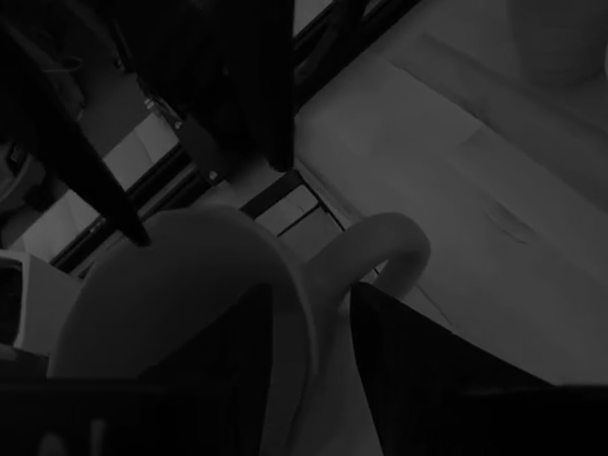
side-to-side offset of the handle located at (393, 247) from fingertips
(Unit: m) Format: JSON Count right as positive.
{"right_m": 0.021}
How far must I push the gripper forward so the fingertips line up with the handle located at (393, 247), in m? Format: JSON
{"value_m": 0.010}
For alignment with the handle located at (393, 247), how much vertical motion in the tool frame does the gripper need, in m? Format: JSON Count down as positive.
{"down_m": -0.012}
